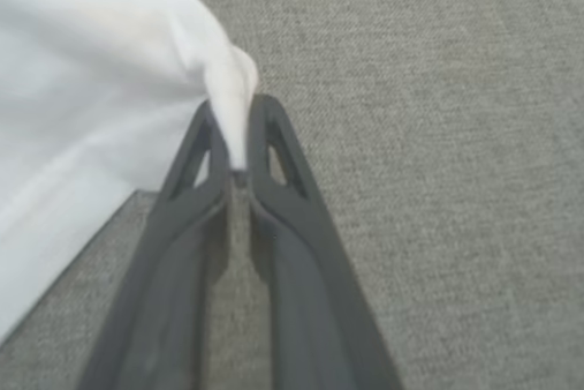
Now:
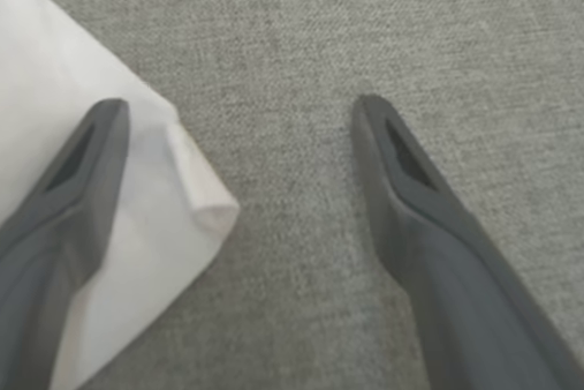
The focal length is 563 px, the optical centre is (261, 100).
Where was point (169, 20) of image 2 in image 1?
[222, 19]
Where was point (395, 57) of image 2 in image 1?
[393, 50]
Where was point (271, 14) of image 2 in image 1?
[298, 17]
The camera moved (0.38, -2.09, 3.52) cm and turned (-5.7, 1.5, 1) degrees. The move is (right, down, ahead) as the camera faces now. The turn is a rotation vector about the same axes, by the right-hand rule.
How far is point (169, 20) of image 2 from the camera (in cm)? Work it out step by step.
Same point in image 1: (222, 19)
Lens distortion: small
With the camera's turn undone = (222, 19) rotated by (5.7, -1.5, -1) degrees = (204, -39)
Shift in y = -39 − 20 = -59 px
Pixels from centre = -39 − 100 = -139 px
Depth = (focal length × move down − pixels from centre × move ahead) ÷ shift = (563 × (-2.09) − (-139) × 3.52) ÷ (-59) = (-1176.67 − (-489.28)) ÷ (-59) = -687.39 ÷ (-59) = 11.7 cm
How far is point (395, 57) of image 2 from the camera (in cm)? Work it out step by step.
Same point in image 1: (393, 50)
Lens distortion: small
With the camera's turn undone = (393, 50) rotated by (5.7, -1.5, -1) degrees = (378, -9)
Shift in y = -9 − 57 = -66 px
Pixels from centre = -9 − 100 = -109 px
Depth = (focal length × move down − pixels from centre × move ahead) ÷ shift = (563 × (-2.09) − (-109) × 3.52) ÷ (-66) = (-1176.67 − (-383.68)) ÷ (-66) = -792.99 ÷ (-66) = 12.0 cm
